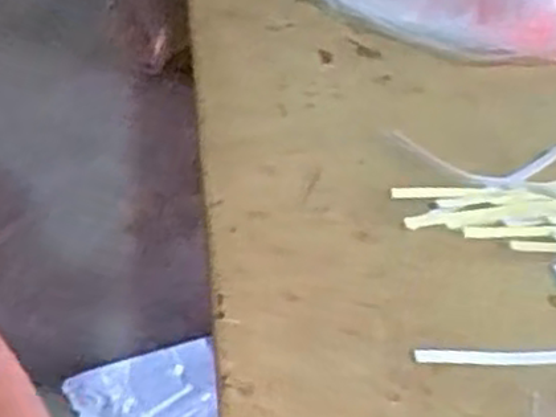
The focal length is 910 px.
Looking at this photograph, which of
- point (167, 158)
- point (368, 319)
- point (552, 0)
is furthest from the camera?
point (167, 158)

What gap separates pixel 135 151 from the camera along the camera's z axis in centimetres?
164.7

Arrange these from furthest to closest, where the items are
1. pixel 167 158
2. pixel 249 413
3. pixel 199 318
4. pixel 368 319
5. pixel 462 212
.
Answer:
pixel 167 158 → pixel 199 318 → pixel 462 212 → pixel 368 319 → pixel 249 413

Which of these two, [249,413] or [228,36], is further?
[228,36]

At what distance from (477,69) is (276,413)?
26.0 cm

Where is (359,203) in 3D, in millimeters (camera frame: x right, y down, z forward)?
(38, -2, 420)

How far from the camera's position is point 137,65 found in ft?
5.64

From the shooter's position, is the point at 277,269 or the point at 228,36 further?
the point at 228,36

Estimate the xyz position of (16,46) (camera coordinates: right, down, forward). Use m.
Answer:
(-0.531, -0.329, 1.864)

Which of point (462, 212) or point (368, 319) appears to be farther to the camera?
point (462, 212)

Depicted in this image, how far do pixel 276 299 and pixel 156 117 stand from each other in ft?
4.32

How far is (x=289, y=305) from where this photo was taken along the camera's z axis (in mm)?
372

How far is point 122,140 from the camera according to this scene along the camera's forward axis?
1661 mm

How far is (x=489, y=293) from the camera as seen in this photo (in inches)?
15.00

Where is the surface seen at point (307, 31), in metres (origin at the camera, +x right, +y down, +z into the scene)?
(0.017, -0.104, 0.528)

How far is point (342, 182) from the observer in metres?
0.43

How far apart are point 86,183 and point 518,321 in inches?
53.03

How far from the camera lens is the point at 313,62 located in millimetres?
505

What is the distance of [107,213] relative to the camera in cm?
158.6

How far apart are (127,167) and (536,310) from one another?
4.340 ft

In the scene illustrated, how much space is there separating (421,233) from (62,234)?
1.26 m

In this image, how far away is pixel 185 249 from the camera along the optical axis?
4.734ft

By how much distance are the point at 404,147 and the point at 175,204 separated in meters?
1.15
